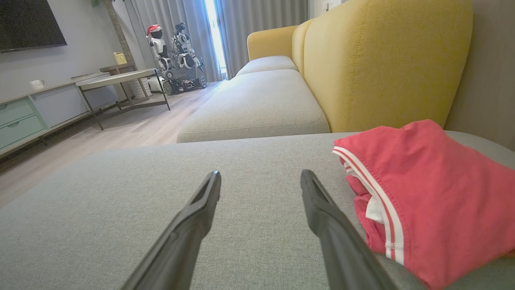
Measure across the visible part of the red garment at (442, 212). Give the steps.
Real span ≈ 17.1 cm
Opposite edges: (409, 123), (466, 273)
Apparent span = sqrt((466 - 409)^2 + (273 - 123)^2) = 160 px
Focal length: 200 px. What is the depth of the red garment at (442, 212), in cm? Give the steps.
Distance from the camera = focal length * real span / apparent span = 200 * 17.1 / 160 = 21.4 cm
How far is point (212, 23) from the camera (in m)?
3.27
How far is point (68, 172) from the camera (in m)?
0.48
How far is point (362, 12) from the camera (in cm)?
46.8
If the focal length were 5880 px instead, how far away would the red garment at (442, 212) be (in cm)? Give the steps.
Distance from the camera = focal length * real span / apparent span = 5880 * 17.1 / 160 = 628.4 cm
